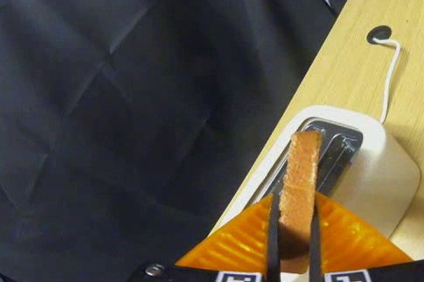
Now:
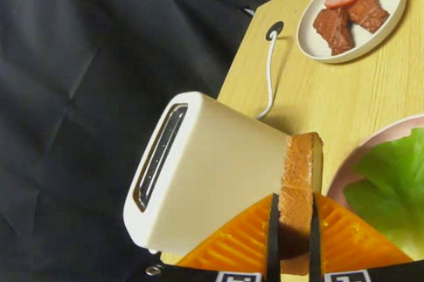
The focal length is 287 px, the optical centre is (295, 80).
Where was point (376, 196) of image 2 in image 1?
out of view
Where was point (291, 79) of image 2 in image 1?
[409, 98]
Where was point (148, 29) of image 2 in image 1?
out of view
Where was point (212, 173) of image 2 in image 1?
[373, 211]
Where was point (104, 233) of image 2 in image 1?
[113, 210]
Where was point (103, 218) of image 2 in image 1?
[116, 193]
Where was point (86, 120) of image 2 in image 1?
[121, 82]
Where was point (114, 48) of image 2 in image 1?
[171, 7]
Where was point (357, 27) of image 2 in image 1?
out of view
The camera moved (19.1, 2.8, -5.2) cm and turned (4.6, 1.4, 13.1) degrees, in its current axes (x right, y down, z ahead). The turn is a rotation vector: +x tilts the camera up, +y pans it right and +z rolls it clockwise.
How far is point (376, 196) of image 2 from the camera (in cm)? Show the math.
Same point in image 1: out of view, so can't triangulate
Depth by eye ≈ 23.9 cm
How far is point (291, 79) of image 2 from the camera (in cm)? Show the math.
Same point in image 1: (409, 98)
Lens distortion: too large to triangulate
Depth by eye ≈ 49.2 cm
